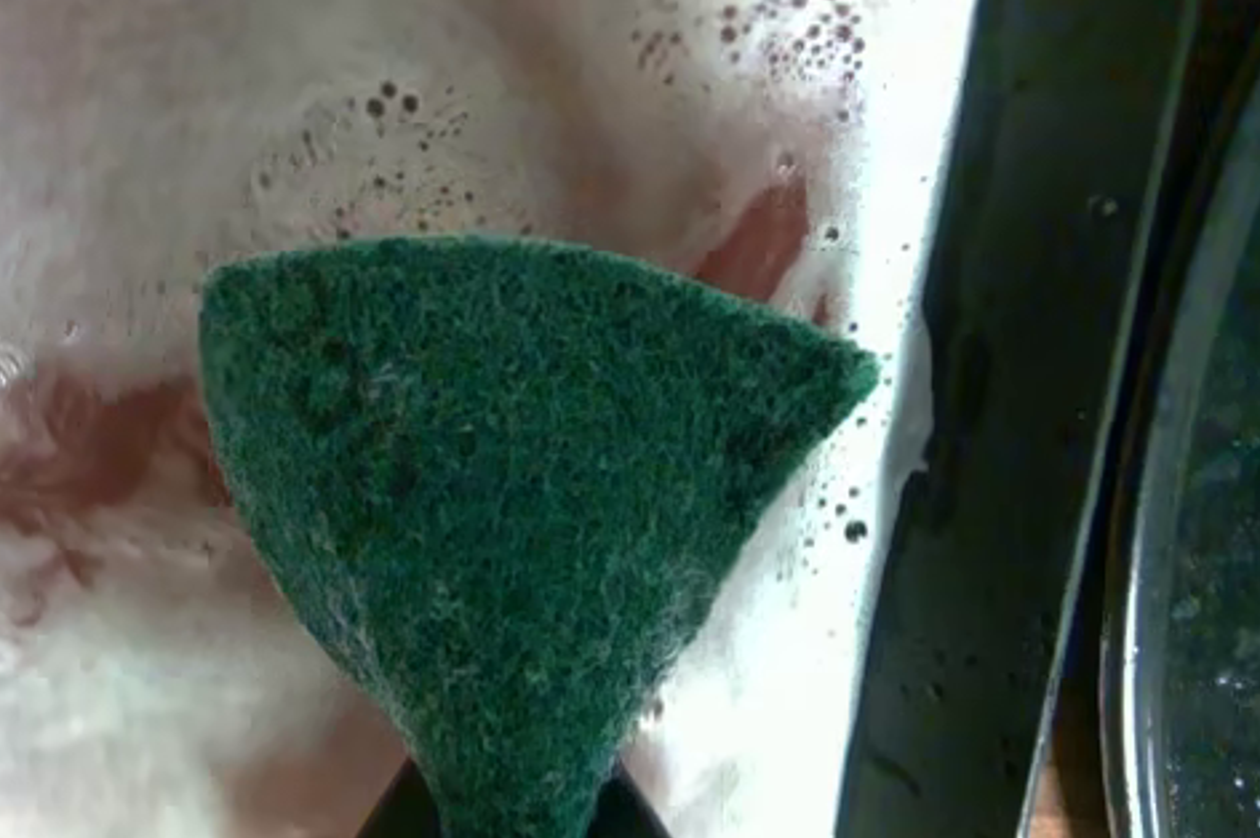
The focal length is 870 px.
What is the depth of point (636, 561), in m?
0.070
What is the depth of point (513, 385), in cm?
6.8
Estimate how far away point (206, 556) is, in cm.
11.3
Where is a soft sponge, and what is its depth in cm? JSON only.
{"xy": [521, 503], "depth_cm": 6.8}
